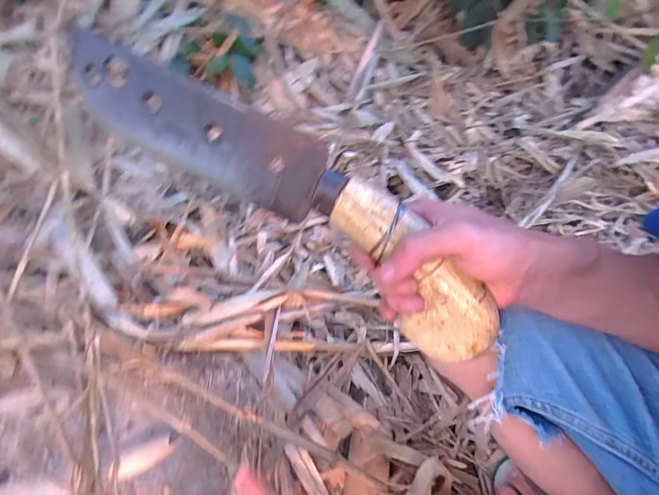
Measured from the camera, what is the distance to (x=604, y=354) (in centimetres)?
30.6

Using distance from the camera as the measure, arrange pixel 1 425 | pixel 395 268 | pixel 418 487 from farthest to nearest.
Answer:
pixel 1 425
pixel 418 487
pixel 395 268

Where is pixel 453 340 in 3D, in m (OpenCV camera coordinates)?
(0.090, 0.067, 0.278)

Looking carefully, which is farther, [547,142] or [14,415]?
[547,142]

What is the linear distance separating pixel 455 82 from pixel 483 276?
0.802 meters

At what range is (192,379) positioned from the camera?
0.541 metres

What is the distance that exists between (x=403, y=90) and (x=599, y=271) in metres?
0.743

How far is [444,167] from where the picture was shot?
2.537 ft

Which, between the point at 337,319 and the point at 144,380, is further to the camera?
the point at 337,319

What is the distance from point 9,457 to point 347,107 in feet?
2.803

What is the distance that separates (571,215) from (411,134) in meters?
0.358

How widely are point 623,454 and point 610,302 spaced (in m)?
0.126

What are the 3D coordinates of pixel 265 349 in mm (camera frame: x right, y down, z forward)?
(-98, 156, 591)

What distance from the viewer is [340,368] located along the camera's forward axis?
2.000ft

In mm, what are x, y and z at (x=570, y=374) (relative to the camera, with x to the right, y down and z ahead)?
(187, 99, 300)

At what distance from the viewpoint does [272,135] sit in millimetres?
269

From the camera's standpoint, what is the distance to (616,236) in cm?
71.0

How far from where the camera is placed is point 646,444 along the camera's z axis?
0.302m

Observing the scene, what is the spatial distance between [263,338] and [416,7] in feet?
2.758

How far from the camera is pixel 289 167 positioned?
0.273m

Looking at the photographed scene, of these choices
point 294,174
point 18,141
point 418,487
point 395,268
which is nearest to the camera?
point 395,268

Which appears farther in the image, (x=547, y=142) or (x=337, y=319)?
(x=547, y=142)

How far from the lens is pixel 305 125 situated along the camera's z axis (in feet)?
2.841
